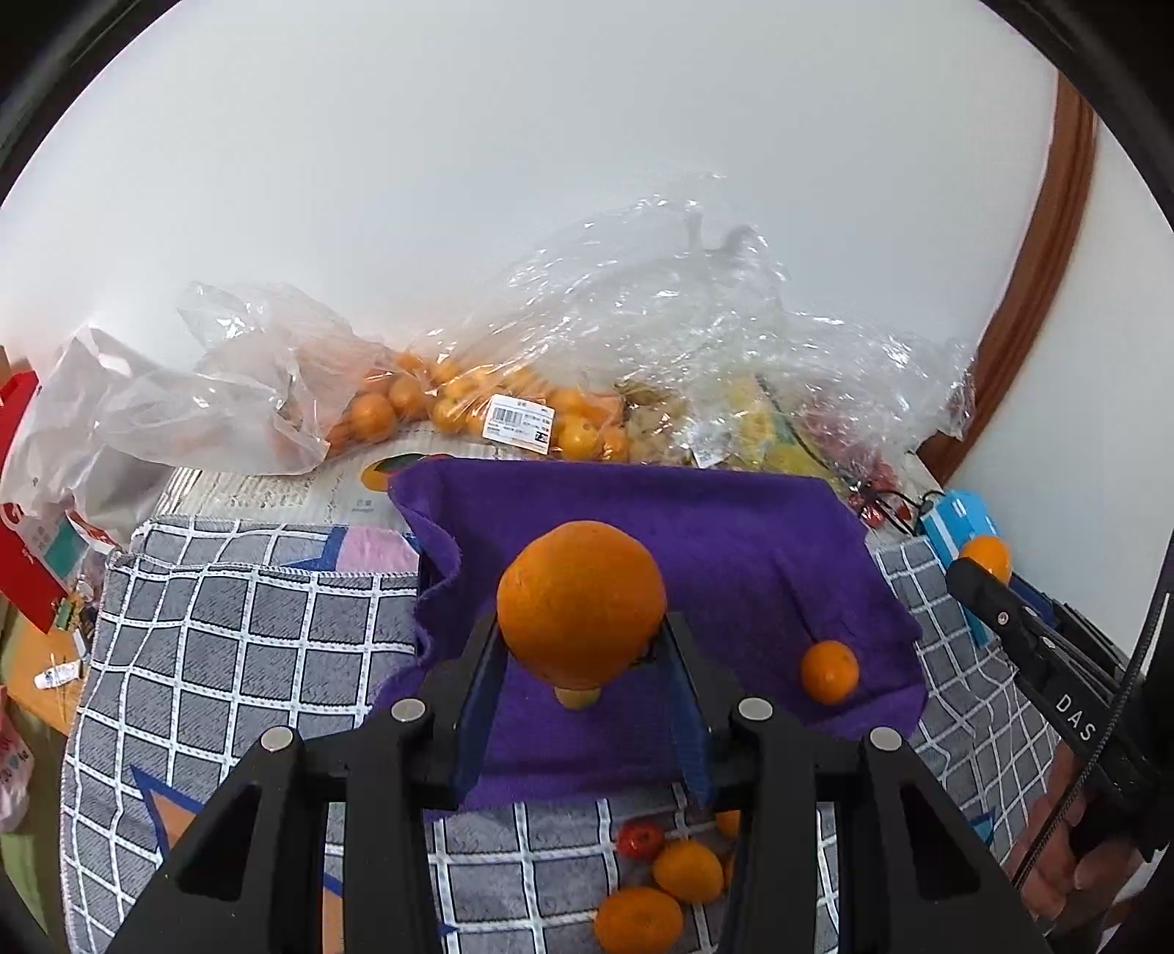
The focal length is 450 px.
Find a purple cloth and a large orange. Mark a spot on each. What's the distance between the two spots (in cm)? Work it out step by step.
Purple cloth: pixel (764, 561), depth ≈ 32.9 cm
Large orange: pixel (580, 597), depth ≈ 10.0 cm
Gap in the image plane ≈ 14.5 cm
Depth gap = 32.9 - 10.0 = 22.9 cm
Total distance = √(gap in the image plane² + depth gap²) = √(14.5² + 22.9²) = 27.1 cm
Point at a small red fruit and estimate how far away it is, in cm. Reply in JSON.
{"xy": [642, 839], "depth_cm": 17.6}
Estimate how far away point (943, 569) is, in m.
0.343
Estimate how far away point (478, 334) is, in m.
0.329
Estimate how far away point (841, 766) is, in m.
0.063
